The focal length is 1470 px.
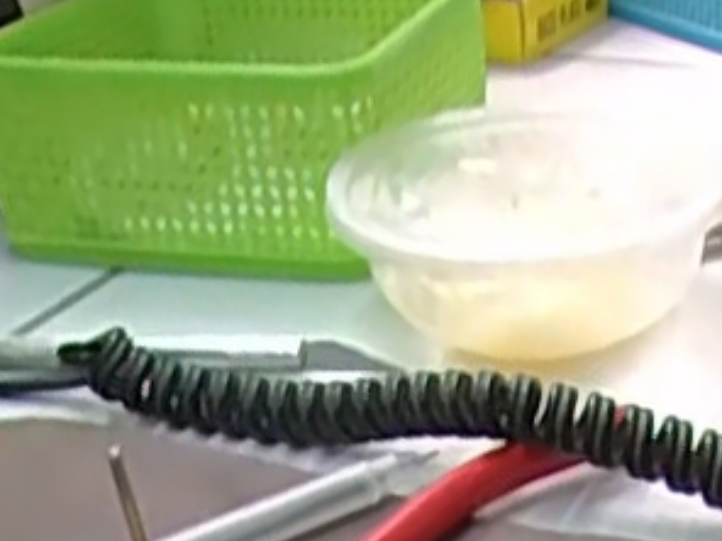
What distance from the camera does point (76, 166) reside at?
1.437 feet

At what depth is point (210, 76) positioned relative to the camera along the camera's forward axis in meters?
0.408

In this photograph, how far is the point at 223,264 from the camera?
1.433 feet

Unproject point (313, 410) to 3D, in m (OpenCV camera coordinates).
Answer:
(-0.011, 0.032, 0.341)

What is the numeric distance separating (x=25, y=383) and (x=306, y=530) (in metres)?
0.107

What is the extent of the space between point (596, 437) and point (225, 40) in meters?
0.284

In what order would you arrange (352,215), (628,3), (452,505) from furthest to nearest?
(628,3)
(352,215)
(452,505)

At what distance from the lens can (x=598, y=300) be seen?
0.353 meters

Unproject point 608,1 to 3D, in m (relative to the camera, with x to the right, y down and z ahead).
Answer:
(0.108, -0.118, 0.632)

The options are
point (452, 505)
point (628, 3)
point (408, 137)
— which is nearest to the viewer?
point (452, 505)

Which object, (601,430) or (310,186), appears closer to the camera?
(601,430)

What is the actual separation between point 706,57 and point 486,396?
1.028 ft

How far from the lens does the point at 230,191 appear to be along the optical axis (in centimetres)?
42.4

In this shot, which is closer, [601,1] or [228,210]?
[228,210]

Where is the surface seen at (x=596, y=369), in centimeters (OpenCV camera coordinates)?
(6.0, 2.5, 37.2)

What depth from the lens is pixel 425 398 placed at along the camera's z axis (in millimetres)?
323

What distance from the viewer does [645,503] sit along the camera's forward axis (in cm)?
30.7

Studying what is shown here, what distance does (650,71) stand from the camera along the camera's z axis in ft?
1.917

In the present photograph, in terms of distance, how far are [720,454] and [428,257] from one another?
84 mm

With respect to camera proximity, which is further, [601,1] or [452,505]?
[601,1]

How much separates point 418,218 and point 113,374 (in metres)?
0.082

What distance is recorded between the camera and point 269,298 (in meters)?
0.430

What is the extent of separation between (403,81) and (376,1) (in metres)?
0.103
